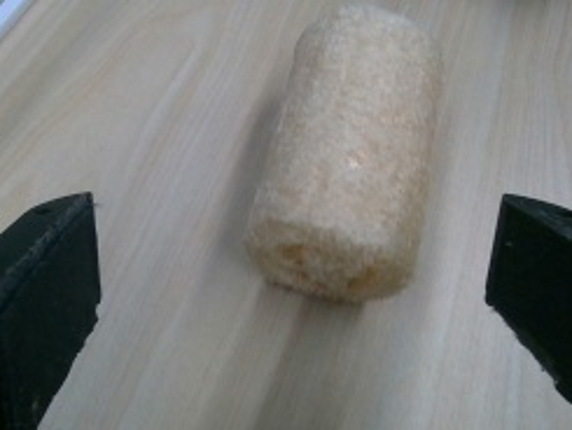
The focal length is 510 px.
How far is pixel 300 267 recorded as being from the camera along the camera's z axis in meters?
0.145

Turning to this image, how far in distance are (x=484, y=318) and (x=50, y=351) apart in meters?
0.134

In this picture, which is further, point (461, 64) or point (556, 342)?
point (461, 64)

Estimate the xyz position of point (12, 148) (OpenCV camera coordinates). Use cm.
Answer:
(-10.3, -2.5, 18.2)

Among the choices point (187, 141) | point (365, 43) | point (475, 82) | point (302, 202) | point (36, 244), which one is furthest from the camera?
point (475, 82)

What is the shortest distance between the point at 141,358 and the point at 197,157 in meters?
0.073

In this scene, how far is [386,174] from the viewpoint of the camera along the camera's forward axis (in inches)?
5.27

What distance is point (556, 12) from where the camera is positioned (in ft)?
0.757

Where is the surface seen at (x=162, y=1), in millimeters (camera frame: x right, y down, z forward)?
(-56, -97, 221)

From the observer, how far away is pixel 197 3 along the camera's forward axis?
8.70 inches

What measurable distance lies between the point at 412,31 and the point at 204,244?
9.5 centimetres

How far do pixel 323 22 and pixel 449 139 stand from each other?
0.070 metres

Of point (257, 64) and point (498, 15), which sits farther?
point (498, 15)

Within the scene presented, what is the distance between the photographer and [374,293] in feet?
0.483

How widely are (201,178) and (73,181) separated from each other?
0.153 ft

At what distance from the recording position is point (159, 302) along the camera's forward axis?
0.160m

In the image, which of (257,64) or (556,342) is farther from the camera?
(257,64)

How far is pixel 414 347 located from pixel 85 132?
0.456ft

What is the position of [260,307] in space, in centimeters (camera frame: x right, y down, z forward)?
(-0.8, 2.9, 16.2)

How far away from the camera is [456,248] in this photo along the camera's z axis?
175mm

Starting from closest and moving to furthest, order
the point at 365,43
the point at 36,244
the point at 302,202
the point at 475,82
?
the point at 36,244 → the point at 302,202 → the point at 365,43 → the point at 475,82

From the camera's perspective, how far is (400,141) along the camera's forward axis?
14.0cm

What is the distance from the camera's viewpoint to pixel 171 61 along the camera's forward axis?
0.672 ft
